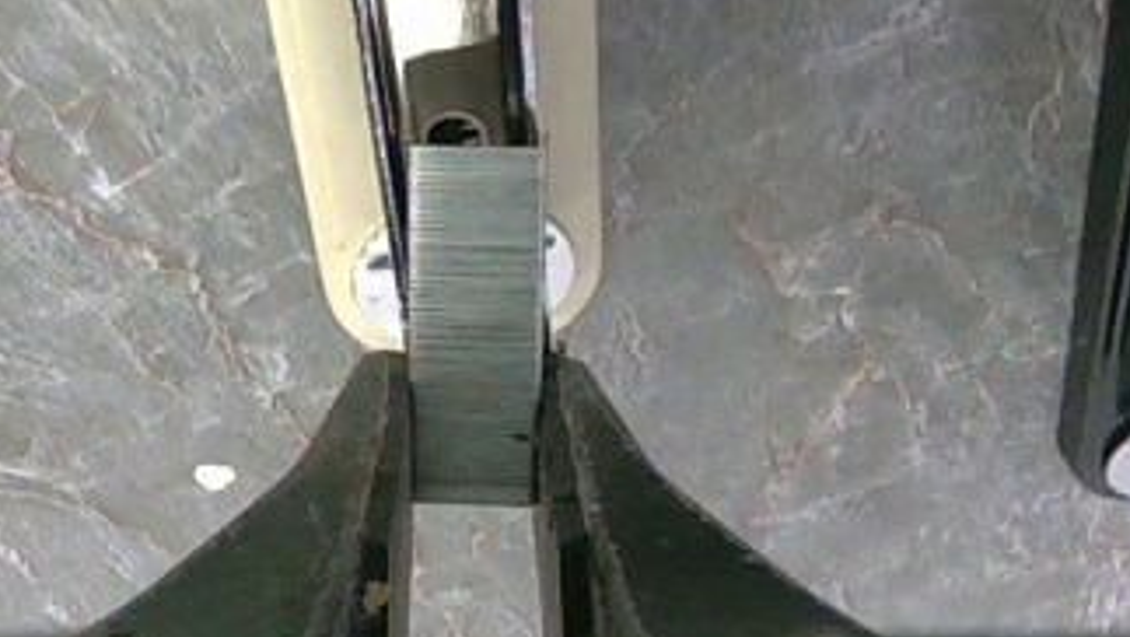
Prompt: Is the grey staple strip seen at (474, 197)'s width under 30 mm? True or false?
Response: true

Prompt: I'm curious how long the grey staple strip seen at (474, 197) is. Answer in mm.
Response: close to 35 mm

